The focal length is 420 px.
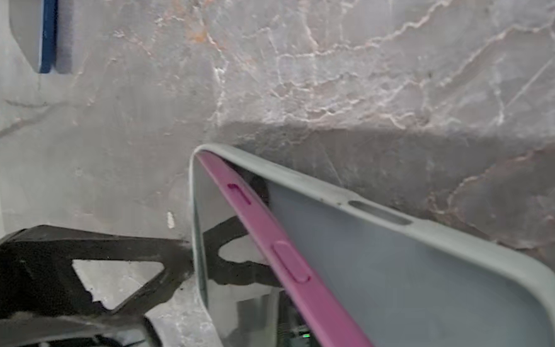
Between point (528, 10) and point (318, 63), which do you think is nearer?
point (528, 10)

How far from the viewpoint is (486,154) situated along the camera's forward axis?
0.316 feet

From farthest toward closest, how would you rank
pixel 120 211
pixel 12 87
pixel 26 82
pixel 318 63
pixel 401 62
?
1. pixel 12 87
2. pixel 26 82
3. pixel 120 211
4. pixel 318 63
5. pixel 401 62

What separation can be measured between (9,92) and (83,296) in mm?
322

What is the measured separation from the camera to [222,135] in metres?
0.19

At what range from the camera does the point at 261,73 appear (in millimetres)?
161

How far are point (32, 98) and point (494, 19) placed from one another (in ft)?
1.34

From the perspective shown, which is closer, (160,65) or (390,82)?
(390,82)

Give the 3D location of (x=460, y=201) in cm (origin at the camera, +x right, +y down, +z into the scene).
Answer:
(4.7, 0.7, 10.3)

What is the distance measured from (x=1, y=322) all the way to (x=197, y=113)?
0.324 ft

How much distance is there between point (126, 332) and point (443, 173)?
12.0 centimetres

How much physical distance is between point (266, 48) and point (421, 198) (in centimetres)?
7.8

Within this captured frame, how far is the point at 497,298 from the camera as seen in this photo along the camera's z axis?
93mm

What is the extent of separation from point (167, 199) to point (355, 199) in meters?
0.13

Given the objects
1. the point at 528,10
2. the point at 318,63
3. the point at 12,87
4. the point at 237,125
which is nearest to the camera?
the point at 528,10

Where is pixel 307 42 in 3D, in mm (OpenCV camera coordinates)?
(11, -40, 140)

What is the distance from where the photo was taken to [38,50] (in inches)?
13.44

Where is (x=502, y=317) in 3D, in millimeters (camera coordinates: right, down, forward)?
(53, 32, 92)

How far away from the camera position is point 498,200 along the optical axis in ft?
0.31

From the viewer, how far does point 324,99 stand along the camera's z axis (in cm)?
13.7

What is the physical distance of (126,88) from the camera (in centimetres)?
25.7

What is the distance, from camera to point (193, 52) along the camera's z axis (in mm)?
196
